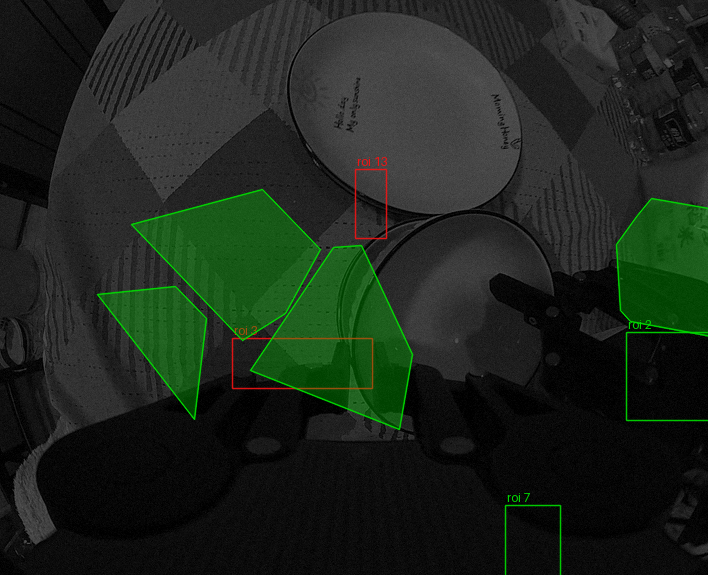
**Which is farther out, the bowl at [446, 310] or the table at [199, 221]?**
the table

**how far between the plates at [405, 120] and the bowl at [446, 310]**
17.0 cm

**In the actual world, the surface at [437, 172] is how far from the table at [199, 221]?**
20.2 cm

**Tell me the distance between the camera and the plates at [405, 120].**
25.9 cm

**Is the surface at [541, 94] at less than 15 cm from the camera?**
no

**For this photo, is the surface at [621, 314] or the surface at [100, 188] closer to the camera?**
the surface at [621, 314]

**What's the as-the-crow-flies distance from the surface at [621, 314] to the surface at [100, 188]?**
41.1 cm

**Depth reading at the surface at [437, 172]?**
26.0 cm

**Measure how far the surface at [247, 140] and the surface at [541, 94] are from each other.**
34.5 cm

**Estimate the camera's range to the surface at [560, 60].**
33.3 cm

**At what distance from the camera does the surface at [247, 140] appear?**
26.0 cm

